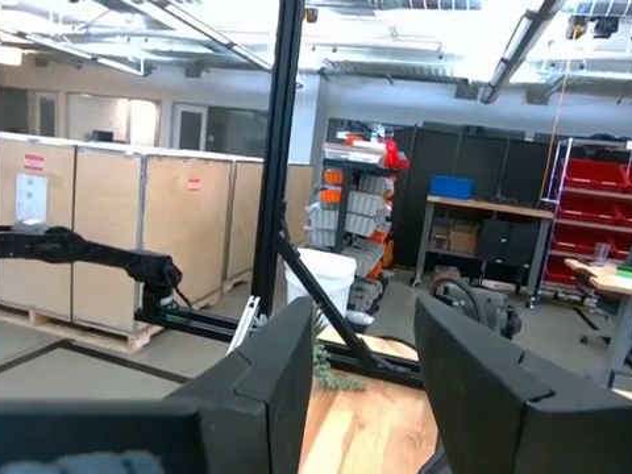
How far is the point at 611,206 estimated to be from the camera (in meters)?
3.912

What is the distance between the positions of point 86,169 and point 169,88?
302.4cm

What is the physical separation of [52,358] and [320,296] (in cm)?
206.7

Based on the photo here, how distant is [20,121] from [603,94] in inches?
254.88

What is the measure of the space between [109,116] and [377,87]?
3.062 metres

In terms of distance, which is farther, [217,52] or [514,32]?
[217,52]

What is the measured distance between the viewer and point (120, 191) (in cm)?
220.6

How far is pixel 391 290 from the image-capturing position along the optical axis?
160.94 inches

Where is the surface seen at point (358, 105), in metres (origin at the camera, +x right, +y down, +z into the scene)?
(0.497, -1.517, 4.936)

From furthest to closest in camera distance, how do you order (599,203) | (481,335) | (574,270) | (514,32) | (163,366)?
(599,203) > (514,32) > (574,270) > (163,366) > (481,335)

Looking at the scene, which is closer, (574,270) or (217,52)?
(574,270)

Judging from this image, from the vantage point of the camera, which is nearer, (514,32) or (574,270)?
(574,270)

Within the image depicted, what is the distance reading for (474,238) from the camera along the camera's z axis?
174.52 inches

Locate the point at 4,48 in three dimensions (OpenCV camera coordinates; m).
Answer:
(-3.499, -2.124, 4.800)

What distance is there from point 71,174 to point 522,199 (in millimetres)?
3889

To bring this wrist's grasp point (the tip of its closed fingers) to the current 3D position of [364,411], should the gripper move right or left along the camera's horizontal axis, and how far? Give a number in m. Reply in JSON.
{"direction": "right", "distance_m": 0.062}

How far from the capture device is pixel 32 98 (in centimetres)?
497.7

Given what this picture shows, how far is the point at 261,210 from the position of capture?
770 mm

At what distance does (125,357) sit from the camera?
2.315 metres

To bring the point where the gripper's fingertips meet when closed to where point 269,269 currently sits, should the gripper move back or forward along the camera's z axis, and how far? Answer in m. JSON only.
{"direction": "forward", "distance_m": 0.678}

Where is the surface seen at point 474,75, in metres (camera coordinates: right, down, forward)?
(1.645, -1.672, 4.384)

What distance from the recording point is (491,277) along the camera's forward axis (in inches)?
174.17

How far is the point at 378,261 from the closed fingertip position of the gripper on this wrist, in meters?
3.198

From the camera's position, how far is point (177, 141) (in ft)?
16.202

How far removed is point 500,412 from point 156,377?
92.96 inches

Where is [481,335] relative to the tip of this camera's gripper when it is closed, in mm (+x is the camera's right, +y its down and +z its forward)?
(19, -1, -29)

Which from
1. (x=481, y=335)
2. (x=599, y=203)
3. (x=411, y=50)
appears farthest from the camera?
(x=411, y=50)
